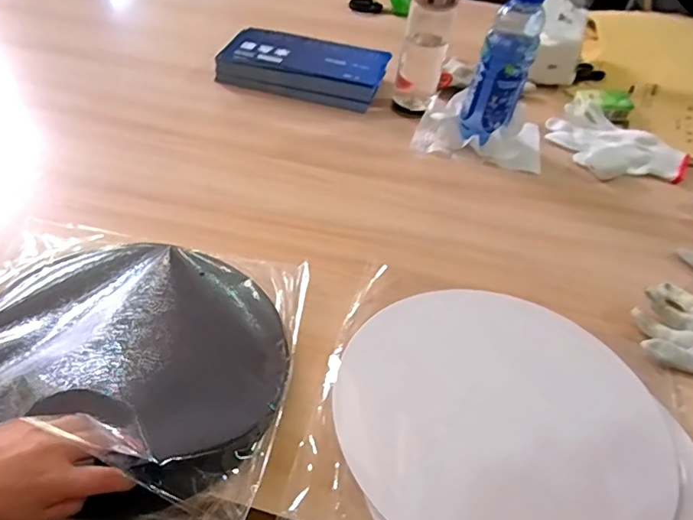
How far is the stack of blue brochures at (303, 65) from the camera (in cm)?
86.8
